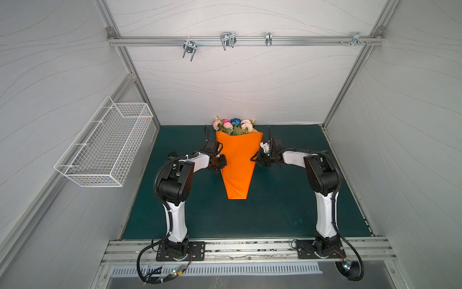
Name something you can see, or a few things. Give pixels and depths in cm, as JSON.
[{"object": "white vent grille", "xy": [177, 270], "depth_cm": 69.4}, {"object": "aluminium top crossbar", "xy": [113, 41], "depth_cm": 79.1}, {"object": "white wire basket", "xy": [104, 153], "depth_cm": 69.6}, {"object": "small metal bracket", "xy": [268, 39], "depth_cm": 80.4}, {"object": "aluminium front rail", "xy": [116, 251], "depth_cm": 76.3}, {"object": "right metal bolt clamp", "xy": [356, 38], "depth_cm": 78.4}]
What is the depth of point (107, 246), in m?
0.765
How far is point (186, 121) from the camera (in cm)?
123.2
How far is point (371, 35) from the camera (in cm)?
82.1
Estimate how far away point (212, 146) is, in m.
0.845
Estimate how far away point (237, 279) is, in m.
0.694
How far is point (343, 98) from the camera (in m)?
1.078
